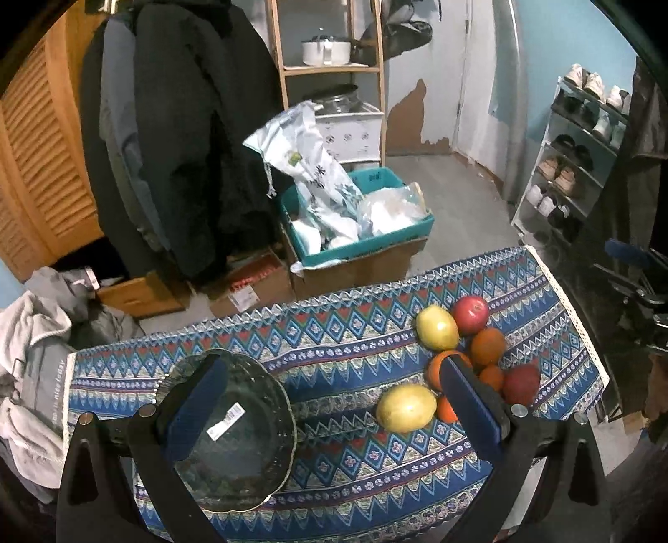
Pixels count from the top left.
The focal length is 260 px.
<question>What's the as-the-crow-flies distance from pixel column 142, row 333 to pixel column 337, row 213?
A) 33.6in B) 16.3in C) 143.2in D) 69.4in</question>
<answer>A)</answer>
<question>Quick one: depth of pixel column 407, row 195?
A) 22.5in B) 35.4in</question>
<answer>A)</answer>
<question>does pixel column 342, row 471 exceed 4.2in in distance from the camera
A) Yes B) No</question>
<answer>A)</answer>
